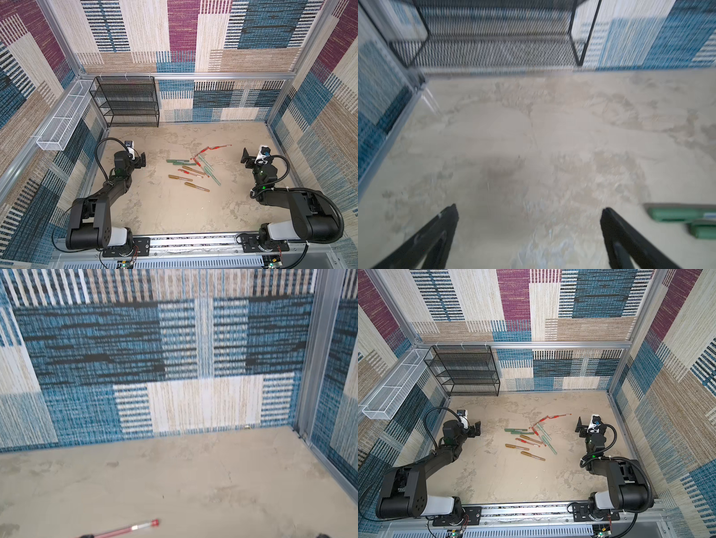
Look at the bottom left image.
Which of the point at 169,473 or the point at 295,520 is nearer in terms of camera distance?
the point at 295,520

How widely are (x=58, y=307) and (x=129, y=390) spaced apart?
0.596ft

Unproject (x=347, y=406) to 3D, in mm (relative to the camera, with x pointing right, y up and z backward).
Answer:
(308, -5, -376)

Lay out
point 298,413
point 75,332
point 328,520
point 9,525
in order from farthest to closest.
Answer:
point 298,413
point 75,332
point 9,525
point 328,520

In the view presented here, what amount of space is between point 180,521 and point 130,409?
27.5 cm

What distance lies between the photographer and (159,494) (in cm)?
34.3

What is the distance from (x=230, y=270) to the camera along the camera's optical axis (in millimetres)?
416

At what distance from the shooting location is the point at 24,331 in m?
0.457

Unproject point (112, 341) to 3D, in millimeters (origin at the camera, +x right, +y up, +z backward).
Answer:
(-125, 109, -462)

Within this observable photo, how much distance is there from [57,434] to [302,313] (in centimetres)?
57.2

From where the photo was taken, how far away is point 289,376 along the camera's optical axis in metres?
0.479

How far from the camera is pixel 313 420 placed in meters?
0.481

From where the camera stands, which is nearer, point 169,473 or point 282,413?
point 169,473

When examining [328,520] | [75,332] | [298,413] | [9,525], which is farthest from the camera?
[298,413]

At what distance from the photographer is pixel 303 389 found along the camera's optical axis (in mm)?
467

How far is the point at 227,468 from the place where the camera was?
1.236ft

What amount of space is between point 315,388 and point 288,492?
246mm

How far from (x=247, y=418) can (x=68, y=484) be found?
37.8 cm

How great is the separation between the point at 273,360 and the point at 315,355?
8.2 cm

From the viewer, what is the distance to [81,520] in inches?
12.50

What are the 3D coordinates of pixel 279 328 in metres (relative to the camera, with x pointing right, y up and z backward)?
(0.206, 0.142, -0.447)

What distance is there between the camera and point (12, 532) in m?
0.314

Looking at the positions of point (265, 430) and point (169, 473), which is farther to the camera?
point (265, 430)
